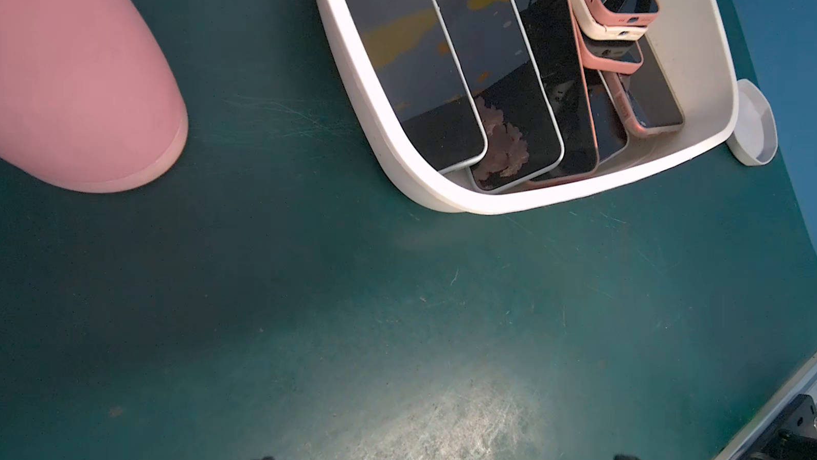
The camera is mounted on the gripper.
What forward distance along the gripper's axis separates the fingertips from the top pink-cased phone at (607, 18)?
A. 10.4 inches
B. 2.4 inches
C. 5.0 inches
A.
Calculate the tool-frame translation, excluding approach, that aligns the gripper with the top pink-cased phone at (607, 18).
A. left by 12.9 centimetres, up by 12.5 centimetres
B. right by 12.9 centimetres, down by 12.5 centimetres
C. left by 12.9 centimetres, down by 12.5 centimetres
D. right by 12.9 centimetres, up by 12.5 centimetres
D.
